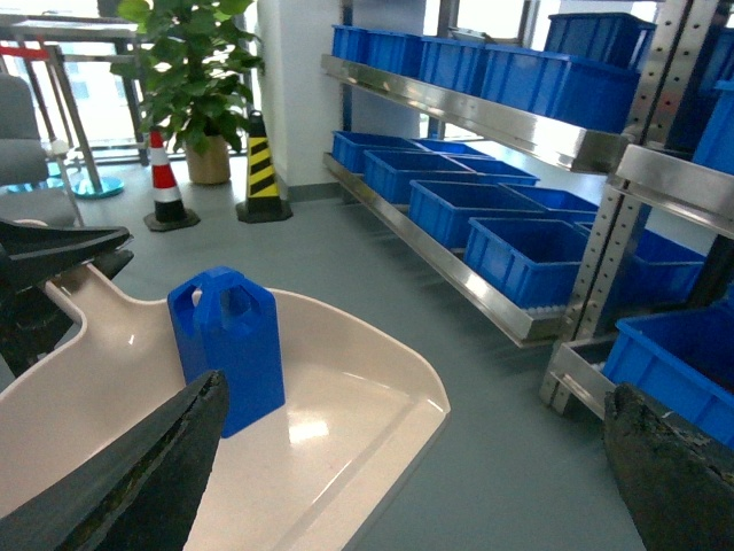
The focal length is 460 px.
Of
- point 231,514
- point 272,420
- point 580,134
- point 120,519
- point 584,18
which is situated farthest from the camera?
point 584,18

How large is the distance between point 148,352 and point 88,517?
24.8cm

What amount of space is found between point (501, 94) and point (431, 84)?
361mm

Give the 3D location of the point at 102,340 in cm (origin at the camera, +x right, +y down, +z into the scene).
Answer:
(-16.1, 3.3, 27.0)

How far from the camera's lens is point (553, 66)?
1.17m

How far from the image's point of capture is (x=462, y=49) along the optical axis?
152.7 cm

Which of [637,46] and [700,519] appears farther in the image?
[637,46]

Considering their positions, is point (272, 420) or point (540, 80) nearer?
point (272, 420)

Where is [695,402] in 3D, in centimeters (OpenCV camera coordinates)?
(68.3, 25.1, 96.9)

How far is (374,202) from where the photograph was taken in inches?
90.98

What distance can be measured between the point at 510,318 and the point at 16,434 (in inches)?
54.22

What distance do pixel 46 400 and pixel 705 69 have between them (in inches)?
50.10

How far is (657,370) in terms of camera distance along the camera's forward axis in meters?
1.04

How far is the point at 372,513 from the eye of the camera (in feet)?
0.77

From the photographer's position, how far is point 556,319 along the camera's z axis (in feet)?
4.65

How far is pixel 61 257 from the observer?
28.5cm

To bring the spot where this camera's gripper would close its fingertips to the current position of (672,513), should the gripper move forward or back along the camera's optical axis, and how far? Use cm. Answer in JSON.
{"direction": "back", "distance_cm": 2.3}

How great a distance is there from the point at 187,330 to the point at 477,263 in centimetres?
145.9

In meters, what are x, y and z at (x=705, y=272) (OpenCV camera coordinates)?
(1.139, -0.042, 1.565)

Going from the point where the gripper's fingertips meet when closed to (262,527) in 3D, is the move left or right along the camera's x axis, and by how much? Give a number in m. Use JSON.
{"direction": "left", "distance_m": 0.065}

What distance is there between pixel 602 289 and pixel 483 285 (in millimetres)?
392

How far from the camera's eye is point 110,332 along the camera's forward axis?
0.28 meters

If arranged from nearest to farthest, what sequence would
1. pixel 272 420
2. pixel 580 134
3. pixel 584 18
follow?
pixel 272 420
pixel 580 134
pixel 584 18

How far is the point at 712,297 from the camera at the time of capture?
1566mm

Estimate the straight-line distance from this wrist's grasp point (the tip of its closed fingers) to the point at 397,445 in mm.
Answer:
180

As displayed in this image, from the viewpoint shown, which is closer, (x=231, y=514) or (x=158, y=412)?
(x=158, y=412)

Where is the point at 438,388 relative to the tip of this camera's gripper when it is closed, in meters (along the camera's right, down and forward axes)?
(0.032, 0.044, 0.193)
